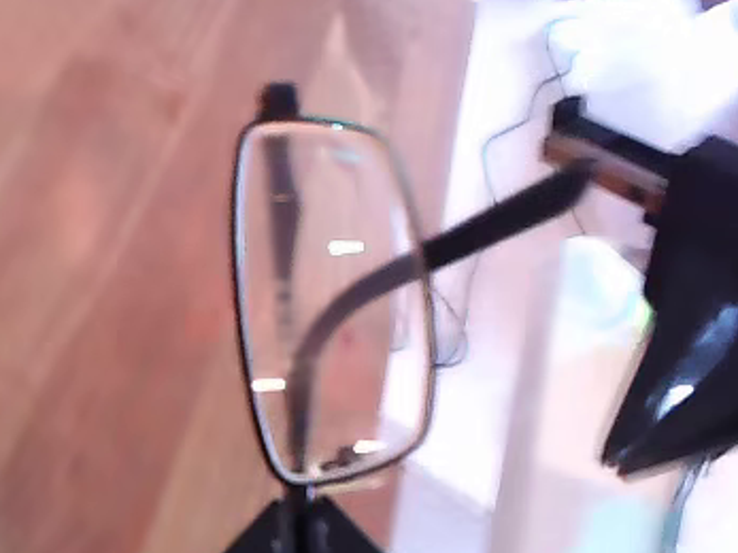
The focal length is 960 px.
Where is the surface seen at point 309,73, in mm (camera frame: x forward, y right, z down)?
(451, -28, -94)

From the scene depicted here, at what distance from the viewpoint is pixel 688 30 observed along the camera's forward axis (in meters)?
3.47

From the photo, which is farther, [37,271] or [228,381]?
[228,381]

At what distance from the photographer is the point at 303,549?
117 millimetres

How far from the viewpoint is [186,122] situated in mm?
375

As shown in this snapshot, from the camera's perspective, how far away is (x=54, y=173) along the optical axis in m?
0.32

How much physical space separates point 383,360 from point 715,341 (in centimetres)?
13.4

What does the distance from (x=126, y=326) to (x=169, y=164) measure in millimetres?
78

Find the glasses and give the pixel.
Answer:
(332, 303)

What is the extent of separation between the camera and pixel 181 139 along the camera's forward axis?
0.37 meters

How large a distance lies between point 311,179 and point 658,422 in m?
0.14

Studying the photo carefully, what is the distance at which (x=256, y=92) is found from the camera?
41.6cm

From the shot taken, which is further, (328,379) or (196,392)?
(196,392)

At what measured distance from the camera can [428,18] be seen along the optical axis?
56.2 cm

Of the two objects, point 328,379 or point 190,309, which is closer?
point 328,379

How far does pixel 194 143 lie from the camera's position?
1.220 ft

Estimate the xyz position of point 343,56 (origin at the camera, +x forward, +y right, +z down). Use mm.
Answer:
(479, -13, -108)
